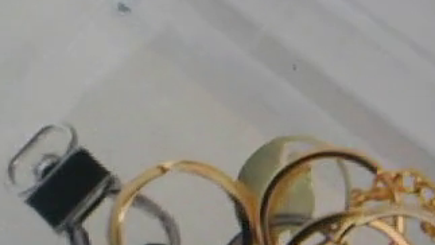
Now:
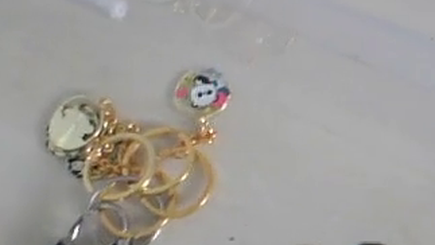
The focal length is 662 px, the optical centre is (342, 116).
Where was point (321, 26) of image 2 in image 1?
out of view
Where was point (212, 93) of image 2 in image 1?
out of view
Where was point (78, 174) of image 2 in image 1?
out of view
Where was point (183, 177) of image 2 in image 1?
out of view
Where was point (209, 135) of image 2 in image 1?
out of view
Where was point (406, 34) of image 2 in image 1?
out of view
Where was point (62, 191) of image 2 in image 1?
out of view
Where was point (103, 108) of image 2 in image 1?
out of view
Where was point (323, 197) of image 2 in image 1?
out of view
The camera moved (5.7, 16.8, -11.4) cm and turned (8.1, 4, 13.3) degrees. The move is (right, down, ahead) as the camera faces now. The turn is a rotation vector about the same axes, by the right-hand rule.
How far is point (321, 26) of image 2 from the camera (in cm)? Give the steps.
Same point in image 1: out of view, so can't triangulate
Depth ≈ 29.1 cm
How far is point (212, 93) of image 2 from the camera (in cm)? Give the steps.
Same point in image 1: out of view, so can't triangulate
Depth ≈ 28.4 cm
